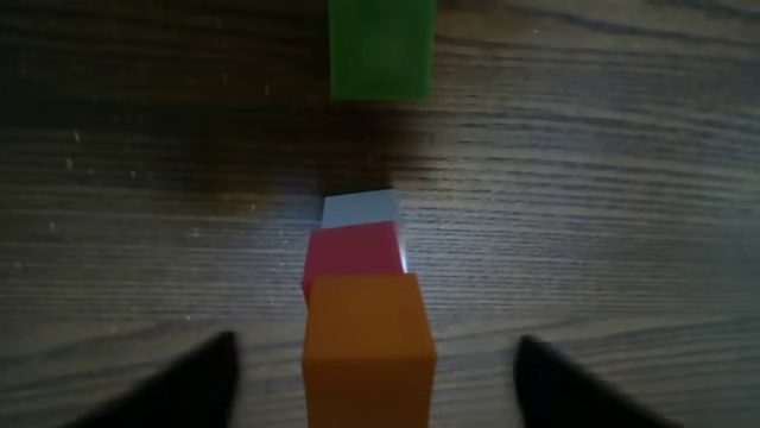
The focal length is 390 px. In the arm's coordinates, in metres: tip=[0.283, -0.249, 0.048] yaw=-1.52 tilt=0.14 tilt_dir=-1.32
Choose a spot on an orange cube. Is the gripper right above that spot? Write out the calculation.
Orange cube: at (368, 344)
Spot straight below the gripper: (372, 357)
Offset right in the image ≈ -0.001 m
Offset up in the image ≈ 0.017 m
Image right, in the arm's axes = (cos(yaw), sin(yaw)) = (cos(-1.52), sin(-1.52)) = (0.051, -0.999)
Image up, in the arm's axes = (-sin(yaw), cos(yaw)) = (0.999, 0.051)
Move = offset right · image right + offset up · image up = -0.001 · (0.051, -0.999) + 0.017 · (0.999, 0.051) = (0.017, 0.002) m
Goal = tip + move = (0.283, -0.249) + (0.017, 0.002) = (0.300, -0.247) m
Distance to move = √(0.017² + 0.002²) = 0.017 m
Lined up (within 0.02 m)? 0.017 < 0.02, so yes
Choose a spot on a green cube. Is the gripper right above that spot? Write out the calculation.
Green cube: at (381, 29)
Spot straight below the gripper: (372, 357)
Offset right in the image ≈ 0.006 m
Offset up in the image ≈ 0.075 m
Image right, in the arm's axes = (cos(yaw), sin(yaw)) = (cos(-1.52), sin(-1.52)) = (0.051, -0.999)
Image up, in the arm's axes = (-sin(yaw), cos(yaw)) = (0.999, 0.051)
Move = offset right · image right + offset up · image up = 0.006 · (0.051, -0.999) + 0.075 · (0.999, 0.051) = (0.075, -0.002) m
Goal = tip + move = (0.283, -0.249) + (0.075, -0.002) = (0.358, -0.251) m
Distance to move = √(0.075² + (-0.002)²) = 0.075 m
Lined up (within 0.02 m)? 0.075 ≥ 0.02, so no
